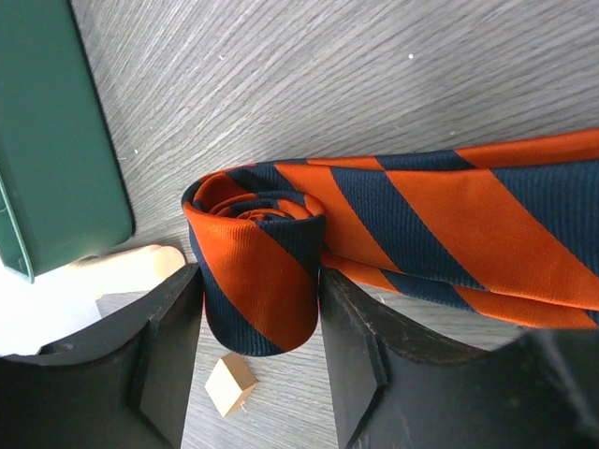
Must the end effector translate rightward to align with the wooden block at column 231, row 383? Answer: no
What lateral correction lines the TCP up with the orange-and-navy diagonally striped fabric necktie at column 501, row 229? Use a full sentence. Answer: To be in line with the orange-and-navy diagonally striped fabric necktie at column 501, row 229, the fingertips should slide 6.5 cm right.
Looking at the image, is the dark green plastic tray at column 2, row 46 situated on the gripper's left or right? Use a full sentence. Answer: To grasp the dark green plastic tray at column 2, row 46, the jaws have to slide left.
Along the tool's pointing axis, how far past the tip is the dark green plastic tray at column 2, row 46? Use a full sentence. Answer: For the fingertips to be even with the dark green plastic tray at column 2, row 46, the arm must advance 18.2 cm.
